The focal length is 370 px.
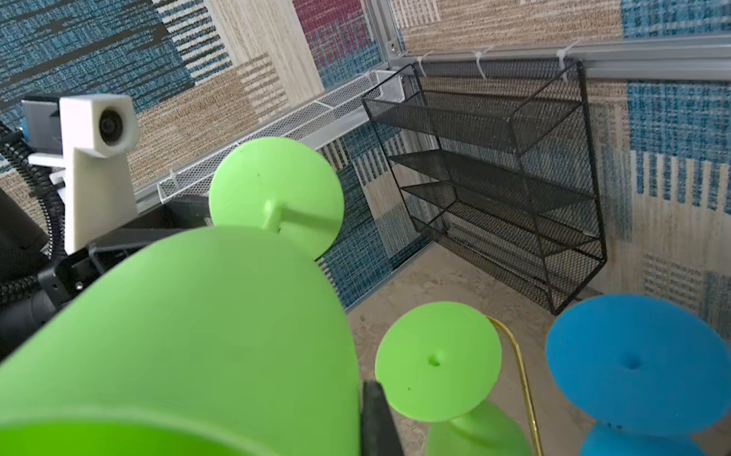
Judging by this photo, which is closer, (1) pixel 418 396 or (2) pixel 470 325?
(1) pixel 418 396

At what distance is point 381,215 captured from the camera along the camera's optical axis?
86.9 centimetres

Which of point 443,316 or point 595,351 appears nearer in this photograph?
point 595,351

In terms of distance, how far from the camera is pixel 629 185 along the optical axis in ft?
1.67

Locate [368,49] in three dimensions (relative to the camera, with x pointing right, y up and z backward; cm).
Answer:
(0.6, 34.0, -73.3)

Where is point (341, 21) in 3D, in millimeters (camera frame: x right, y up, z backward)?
(-45, 370, -688)

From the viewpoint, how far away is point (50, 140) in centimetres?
19.9

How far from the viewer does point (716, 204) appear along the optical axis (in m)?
0.43

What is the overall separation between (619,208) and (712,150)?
0.467 ft

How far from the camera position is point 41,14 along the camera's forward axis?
0.48m

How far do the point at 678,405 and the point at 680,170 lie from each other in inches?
15.26

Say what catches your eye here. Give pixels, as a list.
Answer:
- blue glass (640, 362)

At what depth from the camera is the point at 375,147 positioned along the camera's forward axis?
0.81m

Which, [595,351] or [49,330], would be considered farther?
[595,351]

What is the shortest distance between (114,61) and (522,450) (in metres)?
0.66

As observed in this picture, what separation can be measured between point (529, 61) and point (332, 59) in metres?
0.38

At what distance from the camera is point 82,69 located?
519mm

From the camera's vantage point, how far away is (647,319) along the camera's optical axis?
0.20 m
